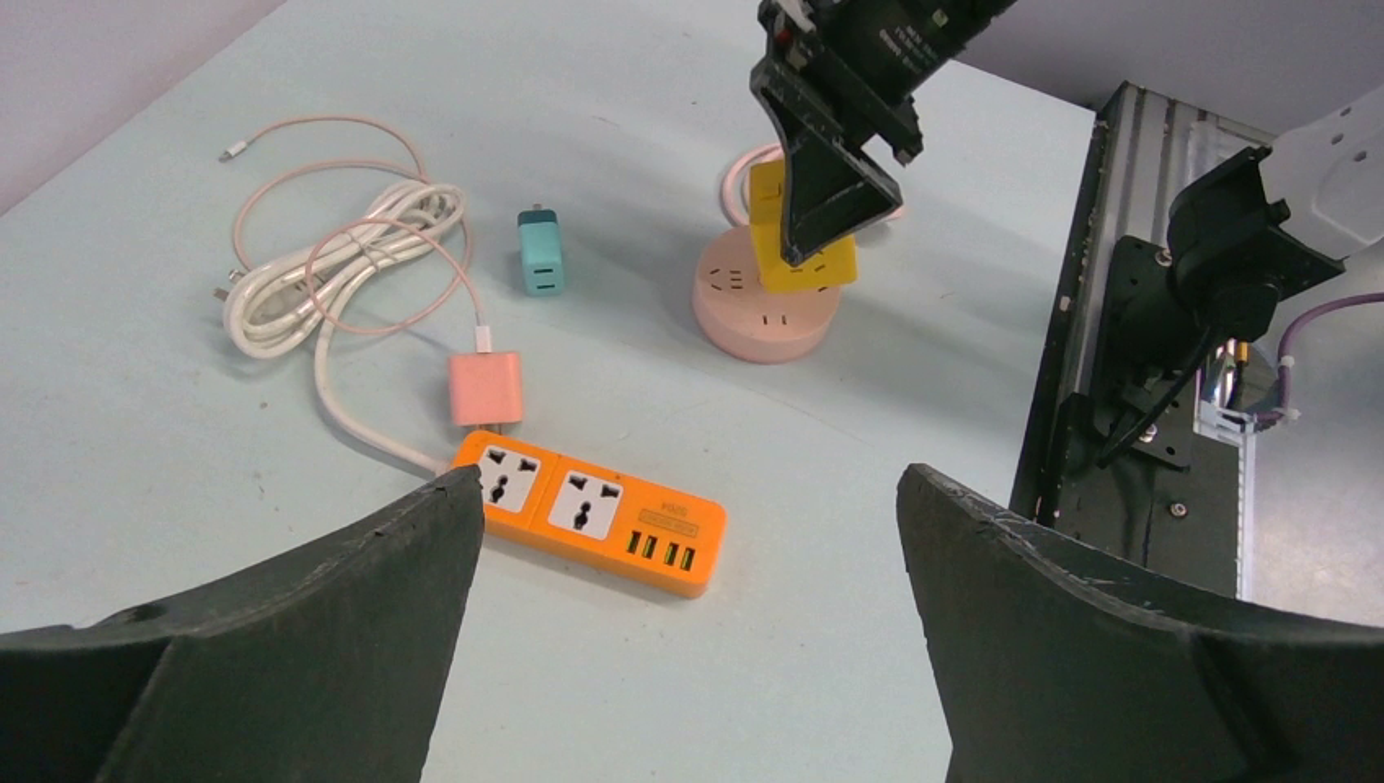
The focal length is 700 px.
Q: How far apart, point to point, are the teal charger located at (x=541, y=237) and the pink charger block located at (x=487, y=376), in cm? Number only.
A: 10.8
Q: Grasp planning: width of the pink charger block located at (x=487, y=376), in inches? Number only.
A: 1.6
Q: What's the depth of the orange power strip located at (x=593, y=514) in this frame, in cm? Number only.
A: 39.3
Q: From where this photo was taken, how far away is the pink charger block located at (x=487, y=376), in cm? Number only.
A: 41.9
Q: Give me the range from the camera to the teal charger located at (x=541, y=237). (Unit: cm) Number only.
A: 46.9
